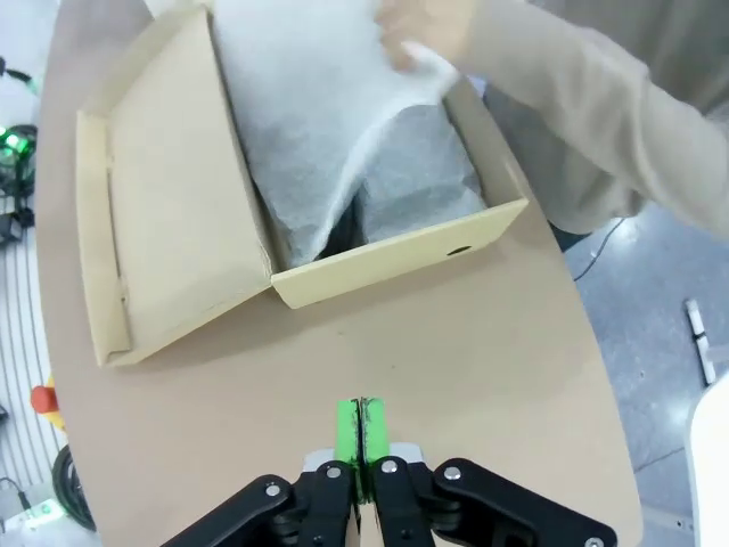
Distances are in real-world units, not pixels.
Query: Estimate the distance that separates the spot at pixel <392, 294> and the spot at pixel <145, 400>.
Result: 280 millimeters
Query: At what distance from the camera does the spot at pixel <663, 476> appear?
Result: 1190 millimeters
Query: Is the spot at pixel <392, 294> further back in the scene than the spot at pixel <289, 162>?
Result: yes
